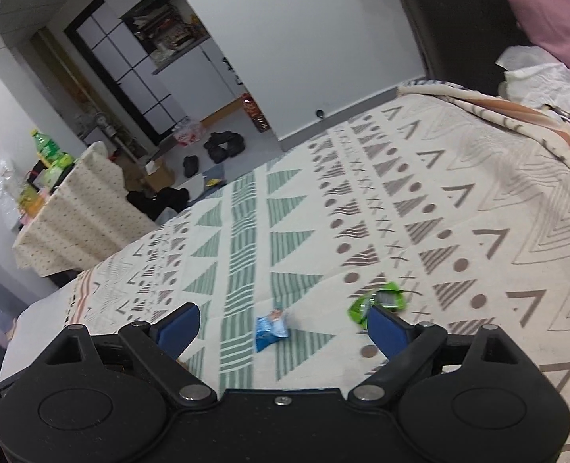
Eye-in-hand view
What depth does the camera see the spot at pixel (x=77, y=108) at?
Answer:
246 cm.
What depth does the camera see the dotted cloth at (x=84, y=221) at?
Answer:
85 cm.
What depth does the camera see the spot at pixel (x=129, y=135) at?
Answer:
289 cm.
